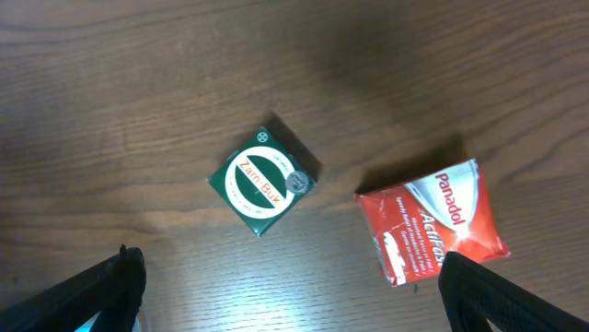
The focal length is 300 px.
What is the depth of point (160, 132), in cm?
27.3
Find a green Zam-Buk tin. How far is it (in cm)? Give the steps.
Pixel: (260, 181)
Edges: (234, 153), (287, 210)
Size in pixels = sqrt((287 - 234)**2 + (210 - 153)**2) = 78 px
Real size ~ 6.2 cm
Depth = focal length * real size / size in pixels = 300 * 6.2 / 78 = 23.8 cm
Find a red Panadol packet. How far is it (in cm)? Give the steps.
Pixel: (428, 213)
Edges: (374, 243), (490, 207)
Size in pixels = sqrt((490 - 374)**2 + (243 - 207)**2) = 121 px
Real size ~ 8.4 cm
Depth = focal length * real size / size in pixels = 300 * 8.4 / 121 = 20.8 cm
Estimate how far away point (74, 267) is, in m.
0.280
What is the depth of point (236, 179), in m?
0.236
